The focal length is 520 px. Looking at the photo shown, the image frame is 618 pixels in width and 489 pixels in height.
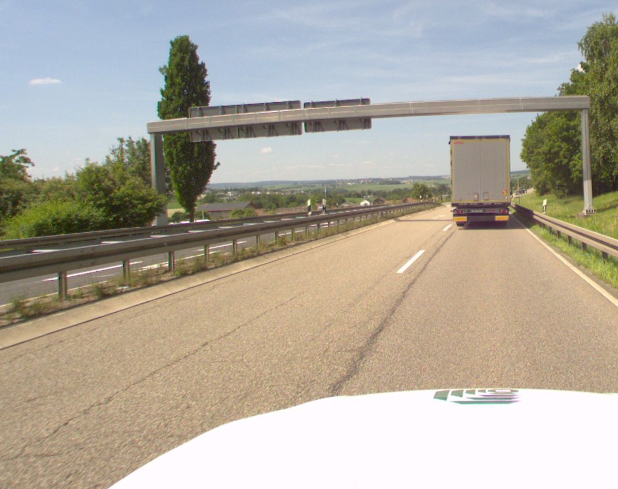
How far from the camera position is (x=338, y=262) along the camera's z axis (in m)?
12.8

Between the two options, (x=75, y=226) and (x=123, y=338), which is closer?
(x=123, y=338)

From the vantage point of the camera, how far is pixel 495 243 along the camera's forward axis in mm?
15398

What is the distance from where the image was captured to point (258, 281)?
34.7ft

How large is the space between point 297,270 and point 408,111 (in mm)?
18658

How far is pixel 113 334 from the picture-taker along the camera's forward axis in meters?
7.26

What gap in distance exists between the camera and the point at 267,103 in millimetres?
32354

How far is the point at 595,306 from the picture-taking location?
20.6 ft

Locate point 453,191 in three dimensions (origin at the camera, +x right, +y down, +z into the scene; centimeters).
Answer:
(589, -209, 2078)

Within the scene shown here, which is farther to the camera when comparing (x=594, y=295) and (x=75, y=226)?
(x=75, y=226)

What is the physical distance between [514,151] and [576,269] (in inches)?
456

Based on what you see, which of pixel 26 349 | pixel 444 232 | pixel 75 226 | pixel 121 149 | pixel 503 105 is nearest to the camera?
pixel 26 349

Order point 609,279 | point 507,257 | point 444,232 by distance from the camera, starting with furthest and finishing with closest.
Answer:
point 444,232 → point 507,257 → point 609,279

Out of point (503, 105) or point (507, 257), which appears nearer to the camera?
point (507, 257)

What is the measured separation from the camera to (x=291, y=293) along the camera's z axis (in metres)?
8.99

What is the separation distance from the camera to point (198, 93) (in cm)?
3786

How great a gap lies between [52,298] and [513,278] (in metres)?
6.99

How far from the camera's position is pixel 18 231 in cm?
2629

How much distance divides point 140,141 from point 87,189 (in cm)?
1254

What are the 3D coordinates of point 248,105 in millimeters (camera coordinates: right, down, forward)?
(-3243, -8161, 32794)

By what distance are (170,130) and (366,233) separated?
16467 millimetres

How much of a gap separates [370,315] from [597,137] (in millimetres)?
27145

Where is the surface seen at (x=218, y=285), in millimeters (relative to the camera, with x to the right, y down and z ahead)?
(-1465, 703, 10466)
